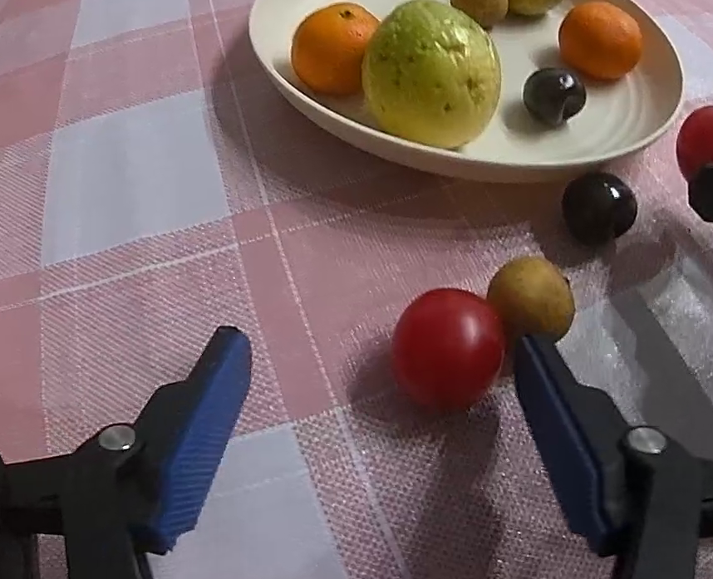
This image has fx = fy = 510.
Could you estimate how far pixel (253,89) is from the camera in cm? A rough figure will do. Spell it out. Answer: twenty centimetres
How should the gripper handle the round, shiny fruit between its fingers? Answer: Close the fingers slowly and grip it lightly so the skin doesn't get crushed or split.
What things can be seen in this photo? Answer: There is a plate of fruit, some small round fruits on a checked cloth, and two gripper fingers.
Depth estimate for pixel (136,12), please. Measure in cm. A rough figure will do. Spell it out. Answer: twenty-four centimetres
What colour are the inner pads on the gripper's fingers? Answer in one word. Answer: Blue
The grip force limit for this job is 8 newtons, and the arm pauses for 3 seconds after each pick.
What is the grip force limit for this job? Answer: The grip force limit is 8 newtons.
